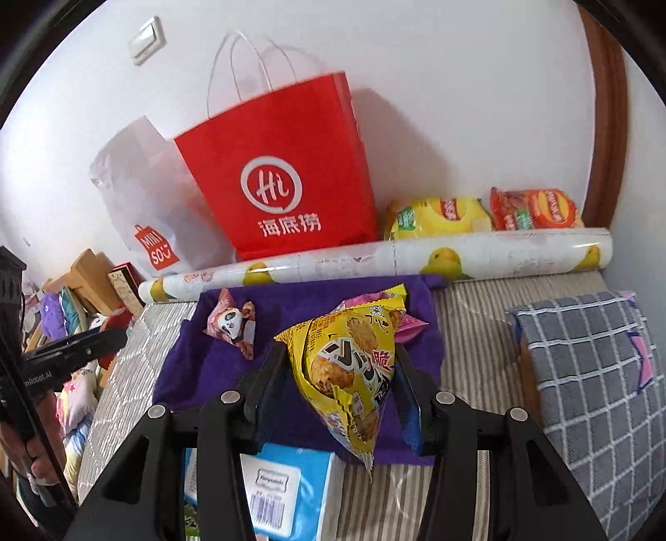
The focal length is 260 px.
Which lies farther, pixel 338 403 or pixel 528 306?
pixel 528 306

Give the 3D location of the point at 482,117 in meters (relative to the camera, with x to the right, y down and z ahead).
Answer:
(0.225, -0.259, 0.291)

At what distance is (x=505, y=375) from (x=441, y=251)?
0.163 metres

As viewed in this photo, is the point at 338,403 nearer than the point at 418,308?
Yes

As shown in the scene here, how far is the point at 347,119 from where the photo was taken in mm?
247

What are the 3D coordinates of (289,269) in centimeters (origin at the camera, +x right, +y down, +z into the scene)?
(-6.5, -1.9, 33.4)

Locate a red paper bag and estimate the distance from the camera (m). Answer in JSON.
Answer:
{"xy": [283, 174], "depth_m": 0.288}

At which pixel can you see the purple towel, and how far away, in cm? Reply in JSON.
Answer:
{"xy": [196, 371], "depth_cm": 30.6}

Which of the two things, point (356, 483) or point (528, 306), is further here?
point (528, 306)

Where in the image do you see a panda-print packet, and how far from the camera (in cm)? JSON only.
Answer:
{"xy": [231, 325], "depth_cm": 29.8}

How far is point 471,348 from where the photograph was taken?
0.835 feet

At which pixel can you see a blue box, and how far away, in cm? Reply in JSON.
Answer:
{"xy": [287, 487], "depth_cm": 14.6}

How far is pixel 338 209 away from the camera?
1.046ft

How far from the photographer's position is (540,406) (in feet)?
0.525

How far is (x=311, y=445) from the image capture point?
0.705 feet

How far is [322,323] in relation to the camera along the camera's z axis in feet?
0.338

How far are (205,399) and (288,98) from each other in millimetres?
373

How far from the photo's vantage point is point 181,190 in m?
0.336

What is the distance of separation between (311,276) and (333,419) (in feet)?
0.834

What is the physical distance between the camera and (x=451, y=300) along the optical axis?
30.8 centimetres

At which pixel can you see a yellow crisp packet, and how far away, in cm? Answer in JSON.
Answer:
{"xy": [354, 371], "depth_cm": 9.0}

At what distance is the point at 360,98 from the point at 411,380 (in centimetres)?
38.2

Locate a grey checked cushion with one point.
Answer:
(591, 375)
